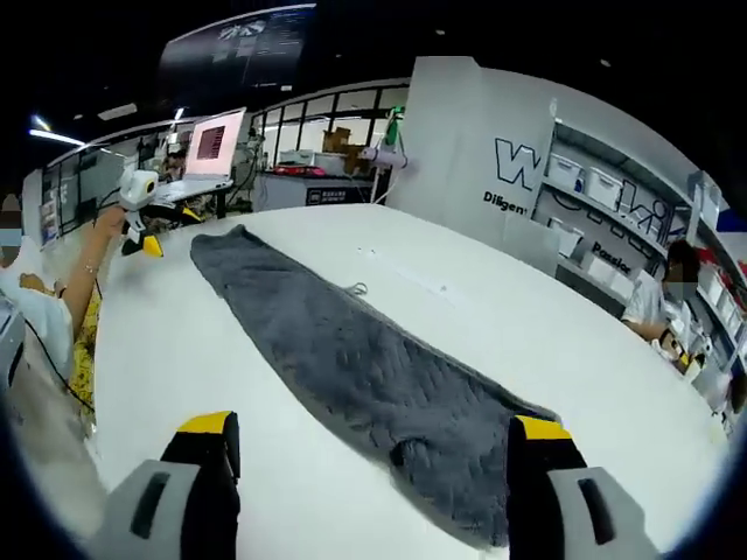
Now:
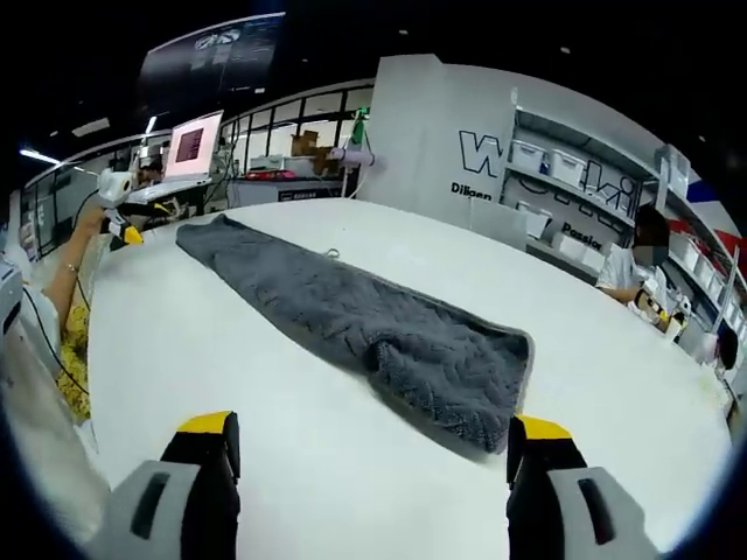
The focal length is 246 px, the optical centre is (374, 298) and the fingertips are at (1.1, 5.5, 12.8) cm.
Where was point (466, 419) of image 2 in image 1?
[480, 519]
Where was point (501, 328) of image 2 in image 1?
[532, 407]
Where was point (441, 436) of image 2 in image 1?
[454, 528]
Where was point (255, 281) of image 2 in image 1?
[272, 333]
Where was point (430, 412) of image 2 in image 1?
[447, 512]
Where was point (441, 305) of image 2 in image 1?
[476, 376]
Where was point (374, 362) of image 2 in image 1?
[398, 458]
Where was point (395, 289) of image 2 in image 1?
[427, 352]
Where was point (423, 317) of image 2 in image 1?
[455, 394]
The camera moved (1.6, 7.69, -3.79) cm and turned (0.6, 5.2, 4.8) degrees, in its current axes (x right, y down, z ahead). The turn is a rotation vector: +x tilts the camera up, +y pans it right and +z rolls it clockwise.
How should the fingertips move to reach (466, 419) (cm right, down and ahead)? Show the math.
In image 1: (480, 519)
Lens distortion: too large to triangulate
Depth: about 16.2 cm
Right of the camera: about 7.0 cm
Down from the camera: about 9.2 cm
Offset = (right, down, depth) - fingertips = (7.0, 9.2, 16.2) - (1.1, 5.5, 12.8) = (5.9, 3.7, 3.4) cm
Between the fingers? no
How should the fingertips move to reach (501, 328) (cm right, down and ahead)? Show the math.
In image 1: (532, 407)
Lens distortion: too large to triangulate
Depth: about 26.5 cm
Right of the camera: about 15.1 cm
Down from the camera: about 3.6 cm
Offset = (right, down, depth) - fingertips = (15.1, 3.6, 26.5) - (1.1, 5.5, 12.8) = (14.0, -1.9, 13.7) cm
Between the fingers? no
